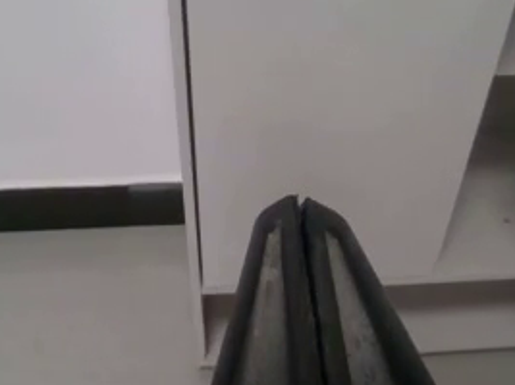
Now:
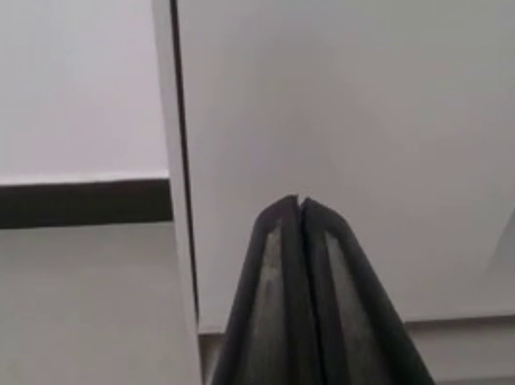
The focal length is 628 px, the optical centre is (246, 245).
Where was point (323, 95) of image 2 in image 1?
[298, 68]
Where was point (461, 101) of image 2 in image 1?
[408, 74]
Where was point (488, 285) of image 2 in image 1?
[453, 256]
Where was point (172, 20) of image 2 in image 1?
[183, 5]
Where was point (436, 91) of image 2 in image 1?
[387, 65]
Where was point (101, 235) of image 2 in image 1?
[116, 234]
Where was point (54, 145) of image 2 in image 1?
[78, 151]
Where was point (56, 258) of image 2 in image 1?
[77, 253]
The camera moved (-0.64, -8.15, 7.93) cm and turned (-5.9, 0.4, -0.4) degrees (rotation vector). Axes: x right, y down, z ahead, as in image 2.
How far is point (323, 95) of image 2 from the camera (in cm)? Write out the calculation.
Same point in image 1: (298, 68)
Lens distortion: small
With the camera's turn undone = (298, 68) rotated by (5.9, -0.4, 0.4) degrees = (297, -4)
Disparity in y = -4 - 95 = -99 px
Pixels from centre = -4 - 245 = -249 px
Depth = (focal length * move down - pixels from centre * move ahead) / disparity = (628 * (-8.15) - (-249) * 7.93) / (-99) = (-5118.2 - (-1974.57)) / (-99) = -3143.63 / (-99) = 31.8 cm
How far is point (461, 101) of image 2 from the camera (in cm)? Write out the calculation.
Same point in image 1: (408, 74)
Lens distortion: small
With the camera's turn undone = (408, 74) rotated by (5.9, -0.4, 0.4) degrees = (410, 4)
Disparity in y = 4 - 101 = -97 px
Pixels from centre = 4 - 245 = -241 px
Depth = (focal length * move down - pixels from centre * move ahead) / disparity = (628 * (-8.15) - (-241) * 7.93) / (-97) = (-5118.2 - (-1911.13)) / (-97) = -3207.07 / (-97) = 33.1 cm
